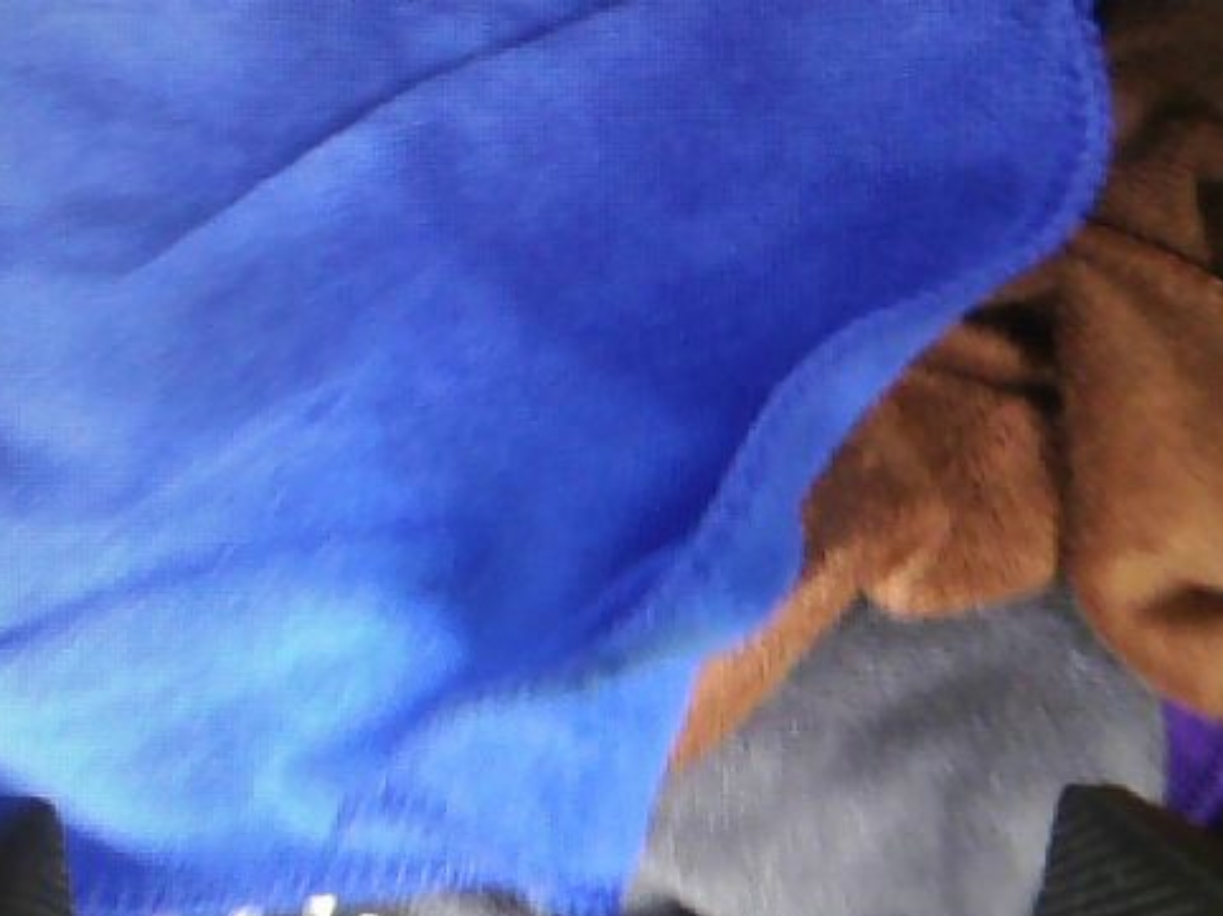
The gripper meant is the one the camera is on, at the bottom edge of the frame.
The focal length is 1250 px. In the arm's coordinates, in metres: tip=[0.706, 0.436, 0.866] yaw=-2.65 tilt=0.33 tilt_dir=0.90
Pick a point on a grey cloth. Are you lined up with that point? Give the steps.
Grey cloth: at (889, 790)
Going straight down, the gripper lands at: (628, 709)
Error right in the picture ≈ 0.031 m
Error up in the picture ≈ -0.033 m
Picture right, in the arm's axes = (cos(yaw), sin(yaw)) = (cos(-2.65), sin(-2.65)) = (-0.882, -0.472)
Picture up, in the arm's axes = (-sin(yaw), cos(yaw)) = (0.472, -0.882)
Move = error right * picture right + error up * picture up = 0.031 * (-0.882, -0.472) + (-0.033) * (0.472, -0.882) = (-0.043, 0.014) m
Goal = tip + move = (0.706, 0.436) + (-0.043, 0.014) = (0.663, 0.450) m
Length of the move = sqrt((-0.043)^2 + 0.014^2) = 0.045 m
Lined up (within 0.02 m)? 0.045 >= 0.02, so no
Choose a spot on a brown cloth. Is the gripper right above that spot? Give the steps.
Brown cloth: at (1170, 432)
Going straight down, the gripper lands at: (628, 709)
Error right in the picture ≈ 0.058 m
Error up in the picture ≈ 0.023 m
Picture right, in the arm's axes = (cos(yaw), sin(yaw)) = (cos(-2.65), sin(-2.65)) = (-0.882, -0.472)
Picture up, in the arm's axes = (-sin(yaw), cos(yaw)) = (0.472, -0.882)
Move = error right * picture right + error up * picture up = 0.058 * (-0.882, -0.472) + 0.023 * (0.472, -0.882) = (-0.040, -0.048) m
Goal = tip + move = (0.706, 0.436) + (-0.040, -0.048) = (0.666, 0.388) m
Length of the move = sqrt((-0.040)^2 + (-0.048)^2) = 0.062 m
Lined up (within 0.02 m)? 0.062 >= 0.02, so no
